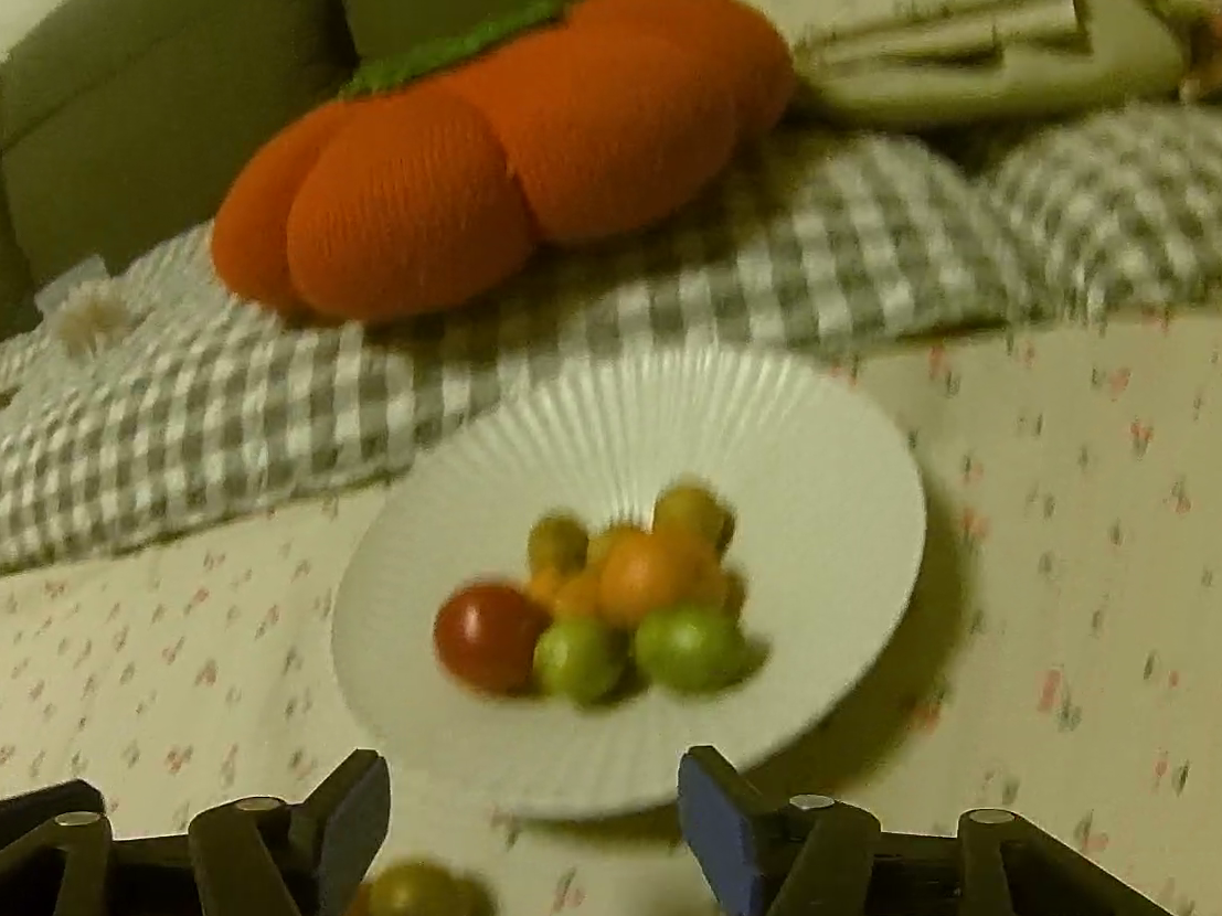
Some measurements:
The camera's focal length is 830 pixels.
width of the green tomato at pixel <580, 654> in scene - 3 cm
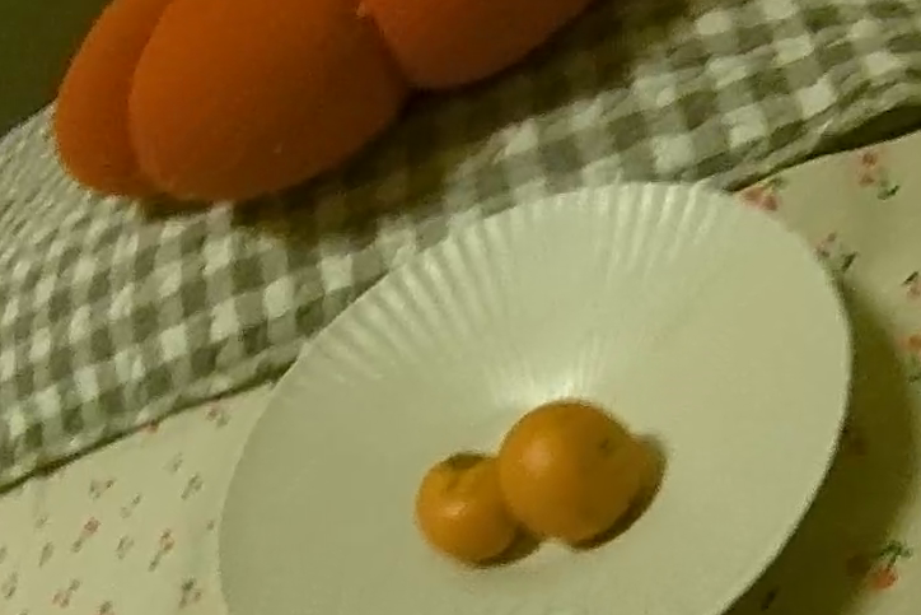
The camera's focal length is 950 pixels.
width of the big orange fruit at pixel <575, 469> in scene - 4 cm
